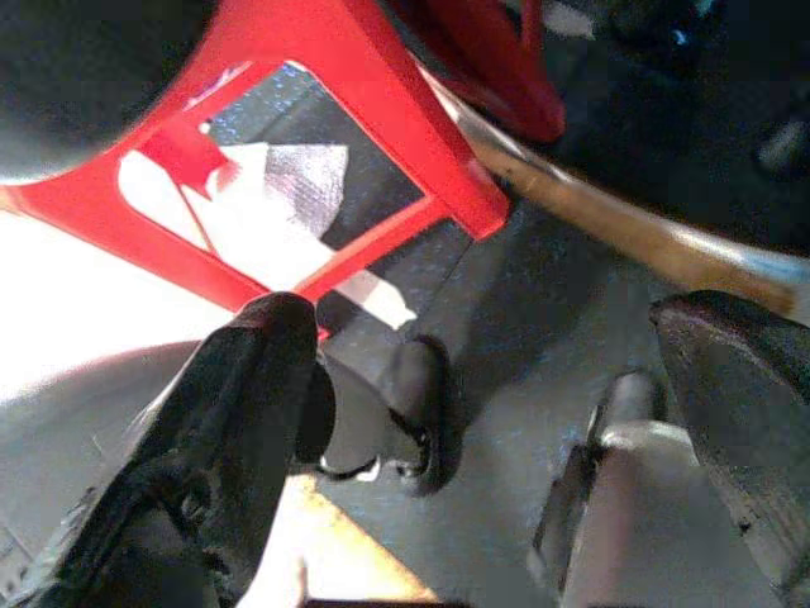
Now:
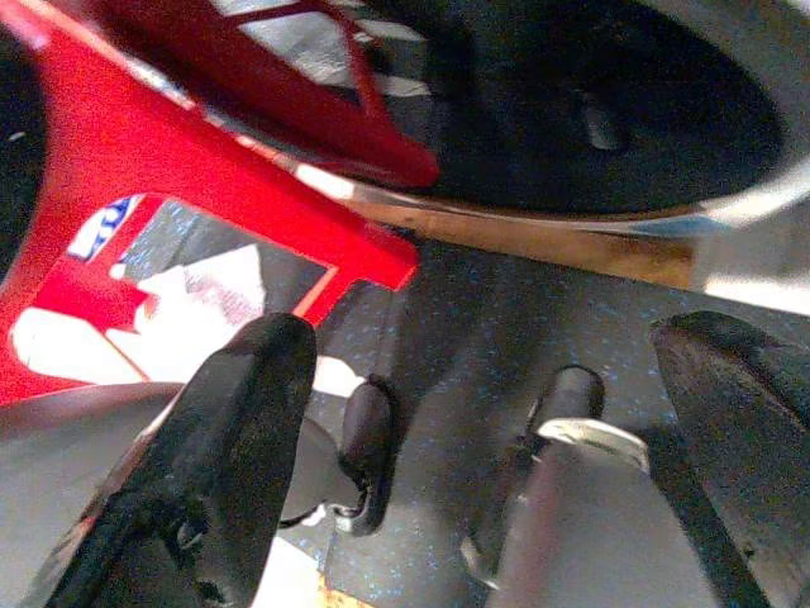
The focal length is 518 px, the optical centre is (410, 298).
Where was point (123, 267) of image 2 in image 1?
[208, 127]
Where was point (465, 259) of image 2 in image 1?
[556, 232]
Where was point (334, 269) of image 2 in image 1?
[430, 197]
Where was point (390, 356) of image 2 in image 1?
[447, 303]
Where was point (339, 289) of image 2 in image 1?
[426, 219]
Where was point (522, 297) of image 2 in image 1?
[601, 289]
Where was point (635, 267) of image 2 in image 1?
hidden
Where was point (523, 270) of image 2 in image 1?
[612, 263]
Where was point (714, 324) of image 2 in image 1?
on the gripper
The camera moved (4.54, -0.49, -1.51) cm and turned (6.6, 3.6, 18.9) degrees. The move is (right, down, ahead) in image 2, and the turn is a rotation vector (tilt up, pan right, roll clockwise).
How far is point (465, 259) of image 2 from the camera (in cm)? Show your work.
In image 1: (556, 232)
Lens distortion: small
Without the rotation = (556, 232) rotated by (-6.6, -3.6, -18.9) degrees = (502, 254)
Parallax in x = 502 - 465 = 37 px
Pixels from centre = 502 - 410 = 92 px
Depth = (focal length · move right - pixels from centre · move ahead) / parallax = (518 · 4.54 - 92 · (-1.51)) / 37 = (2351.72 - (-138.92)) / 37 = 2490.64 / 37 = 67.3 cm
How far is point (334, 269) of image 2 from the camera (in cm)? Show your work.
In image 1: (430, 197)
Lens distortion: small
Without the rotation = (430, 197) rotated by (-6.6, -3.6, -18.9) degrees = (374, 261)
Parallax in x = 374 - 334 = 40 px
Pixels from centre = 374 - 410 = -36 px
Depth = (focal length · move right - pixels from centre · move ahead) / parallax = (518 · 4.54 - (-36) · (-1.51)) / 40 = (2351.72 - 54.36) / 40 = 2297.36 / 40 = 57.4 cm
